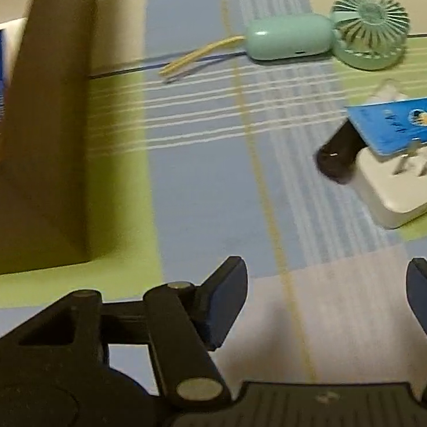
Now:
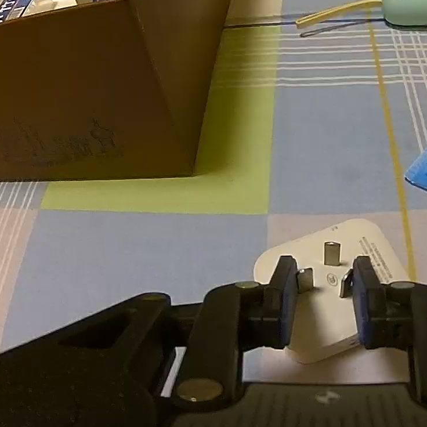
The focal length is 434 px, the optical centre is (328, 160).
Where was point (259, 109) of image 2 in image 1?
[135, 178]
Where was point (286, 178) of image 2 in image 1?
[174, 253]
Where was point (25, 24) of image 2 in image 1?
out of view
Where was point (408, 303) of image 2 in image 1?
on the gripper
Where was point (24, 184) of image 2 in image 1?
out of view
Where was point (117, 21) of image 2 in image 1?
out of view
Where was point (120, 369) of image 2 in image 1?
on the gripper
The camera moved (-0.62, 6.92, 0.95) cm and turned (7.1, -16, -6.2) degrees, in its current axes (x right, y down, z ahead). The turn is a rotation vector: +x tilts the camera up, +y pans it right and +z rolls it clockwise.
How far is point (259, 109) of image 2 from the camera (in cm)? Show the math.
In image 1: (135, 178)
Lens distortion: too large to triangulate
Depth by eye ≈ 27.5 cm
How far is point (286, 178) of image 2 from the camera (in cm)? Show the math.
In image 1: (174, 253)
Lens distortion: too large to triangulate
Depth by eye ≈ 24.1 cm
